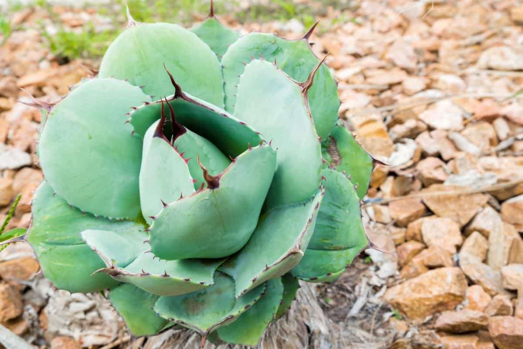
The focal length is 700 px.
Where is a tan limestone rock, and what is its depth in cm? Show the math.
Position in the image: (429, 292)
Edges: (389, 303), (466, 282)
Size in pixels = √((466 - 389)² + (303 - 282)²) = 80 px
True size ≈ 8.7 cm
Distance = focal length × true size / size in pixels = 700 × 8.7 / 80 = 76.1 cm
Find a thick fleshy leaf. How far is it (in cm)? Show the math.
Position in the image: (281, 130)
Edges: (257, 61), (305, 199)
Size in pixels = √((305 - 257)² + (199 - 61)²) = 146 px
True size ≈ 11.1 cm
Distance = focal length × true size / size in pixels = 700 × 11.1 / 146 = 53.2 cm
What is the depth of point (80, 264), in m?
0.548
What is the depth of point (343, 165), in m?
0.602
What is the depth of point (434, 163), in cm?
92.1
